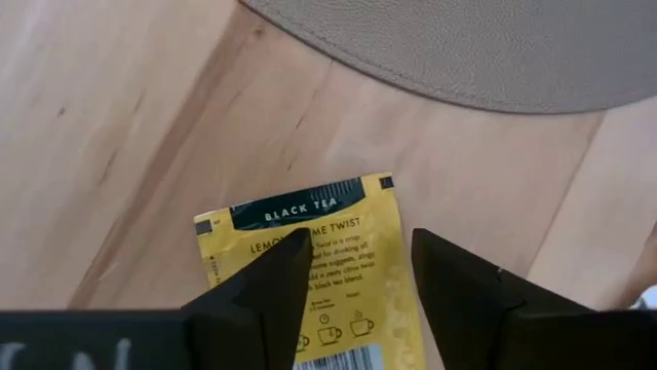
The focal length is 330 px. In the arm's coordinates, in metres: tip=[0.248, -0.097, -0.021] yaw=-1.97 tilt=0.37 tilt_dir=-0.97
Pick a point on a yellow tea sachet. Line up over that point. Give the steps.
Yellow tea sachet: pixel (339, 231)
Spot straight below the gripper: (361, 246)
Gap right in the picture ~ -0.009 m
Gap up in the picture ~ 0.007 m
Picture right, in the arm's axes = (cos(yaw), sin(yaw)) = (cos(-1.97), sin(-1.97)) = (-0.389, -0.921)
Picture up, in the arm's axes = (-sin(yaw), cos(yaw)) = (0.921, -0.389)
Move = gap right * picture right + gap up * picture up = -0.009 * (-0.389, -0.921) + 0.007 * (0.921, -0.389) = (0.010, 0.006) m
New position = tip + move = (0.248, -0.097) + (0.010, 0.006) = (0.258, -0.091) m
Distance to move = sqrt(0.010**2 + 0.006**2) = 0.012 m
Lined up already (within 0.02 m)? 0.012 < 0.02, so yes
